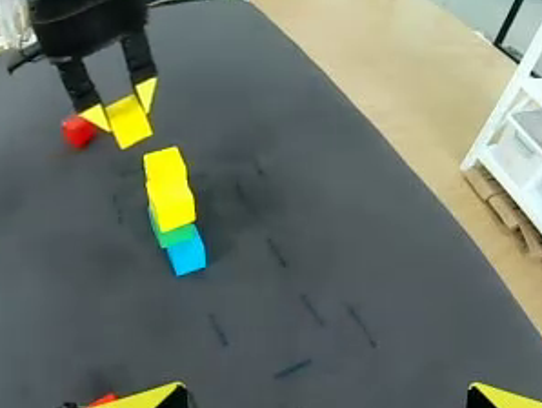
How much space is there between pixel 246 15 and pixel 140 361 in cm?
68.1

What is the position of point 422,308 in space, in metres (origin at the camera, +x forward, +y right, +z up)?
(0.340, 0.145, -0.100)

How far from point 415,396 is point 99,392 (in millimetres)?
270

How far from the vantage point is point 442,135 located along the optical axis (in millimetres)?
1733

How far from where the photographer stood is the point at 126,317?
31.4 cm

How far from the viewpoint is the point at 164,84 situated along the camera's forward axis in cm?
54.3

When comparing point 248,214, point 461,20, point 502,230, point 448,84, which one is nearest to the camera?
point 248,214

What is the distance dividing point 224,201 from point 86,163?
186 millimetres

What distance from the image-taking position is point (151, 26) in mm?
674

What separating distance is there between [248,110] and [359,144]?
0.511 ft

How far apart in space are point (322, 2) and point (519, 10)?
1.604 meters

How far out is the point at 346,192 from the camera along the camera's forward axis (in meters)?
0.431

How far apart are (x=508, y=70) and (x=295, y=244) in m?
2.934

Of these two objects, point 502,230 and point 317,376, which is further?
point 502,230

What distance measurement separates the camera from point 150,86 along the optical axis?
11.85 inches

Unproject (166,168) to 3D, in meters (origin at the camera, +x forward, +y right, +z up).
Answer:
(0.307, -0.086, 0.030)

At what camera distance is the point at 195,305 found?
1.075ft

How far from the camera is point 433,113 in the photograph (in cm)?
184.2

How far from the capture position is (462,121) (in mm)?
1852

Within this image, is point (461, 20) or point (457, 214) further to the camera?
point (461, 20)

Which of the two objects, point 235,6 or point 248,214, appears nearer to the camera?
point 248,214

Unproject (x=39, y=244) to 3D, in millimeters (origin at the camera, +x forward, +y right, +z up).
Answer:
(353, -248, -33)

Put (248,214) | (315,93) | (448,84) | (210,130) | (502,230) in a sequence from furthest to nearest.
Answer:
1. (448,84)
2. (502,230)
3. (315,93)
4. (210,130)
5. (248,214)
